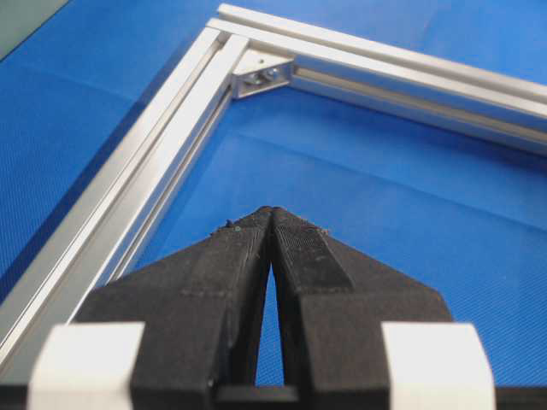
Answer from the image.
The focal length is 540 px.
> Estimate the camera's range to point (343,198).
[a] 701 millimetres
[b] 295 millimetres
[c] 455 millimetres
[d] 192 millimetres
[b]
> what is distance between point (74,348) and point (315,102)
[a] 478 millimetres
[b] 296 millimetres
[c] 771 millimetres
[b]
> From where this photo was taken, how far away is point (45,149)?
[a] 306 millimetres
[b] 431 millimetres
[a]
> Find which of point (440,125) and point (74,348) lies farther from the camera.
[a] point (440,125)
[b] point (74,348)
[a]
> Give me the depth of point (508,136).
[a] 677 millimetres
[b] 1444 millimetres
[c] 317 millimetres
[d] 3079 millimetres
[c]
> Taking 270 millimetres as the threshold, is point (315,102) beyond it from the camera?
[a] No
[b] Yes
[b]
